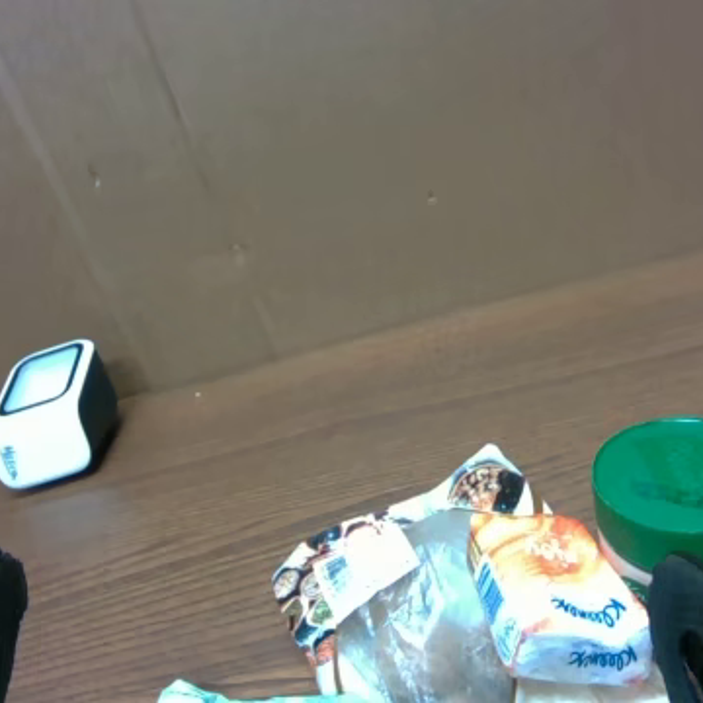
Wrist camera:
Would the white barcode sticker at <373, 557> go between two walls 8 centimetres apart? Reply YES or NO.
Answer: YES
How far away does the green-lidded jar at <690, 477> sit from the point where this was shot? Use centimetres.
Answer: 22.9
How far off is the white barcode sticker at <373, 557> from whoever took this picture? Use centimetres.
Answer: 31.0
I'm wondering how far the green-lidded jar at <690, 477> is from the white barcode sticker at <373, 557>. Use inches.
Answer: 5.9
